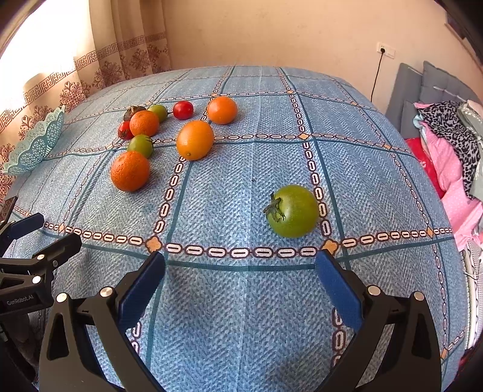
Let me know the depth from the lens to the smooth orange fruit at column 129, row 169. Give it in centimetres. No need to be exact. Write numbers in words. Fourteen centimetres
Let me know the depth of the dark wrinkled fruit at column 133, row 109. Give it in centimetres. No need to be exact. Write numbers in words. Twenty-three centimetres
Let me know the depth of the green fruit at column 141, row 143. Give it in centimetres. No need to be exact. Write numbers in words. Seventeen centimetres
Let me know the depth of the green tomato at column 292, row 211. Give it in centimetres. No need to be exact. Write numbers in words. Eleven centimetres
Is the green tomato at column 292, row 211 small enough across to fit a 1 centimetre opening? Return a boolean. False
